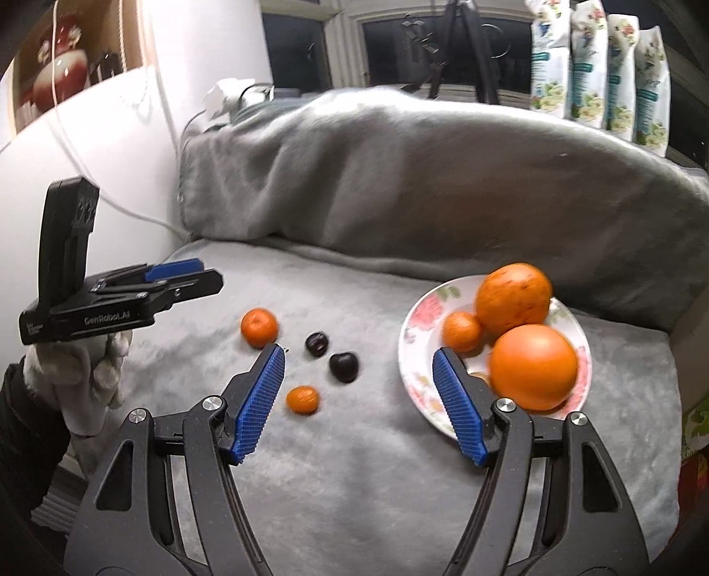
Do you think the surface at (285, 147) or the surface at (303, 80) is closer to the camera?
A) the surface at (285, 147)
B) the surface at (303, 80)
A)
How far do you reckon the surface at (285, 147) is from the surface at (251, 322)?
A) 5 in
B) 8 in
B)
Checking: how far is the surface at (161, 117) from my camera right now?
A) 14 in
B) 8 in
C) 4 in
A)
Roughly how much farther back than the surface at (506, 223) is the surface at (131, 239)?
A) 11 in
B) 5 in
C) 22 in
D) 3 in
B)
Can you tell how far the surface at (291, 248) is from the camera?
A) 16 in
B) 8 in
A)
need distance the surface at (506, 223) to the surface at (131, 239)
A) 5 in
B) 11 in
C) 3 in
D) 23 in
D)
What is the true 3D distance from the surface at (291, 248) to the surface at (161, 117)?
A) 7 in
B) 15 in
B)
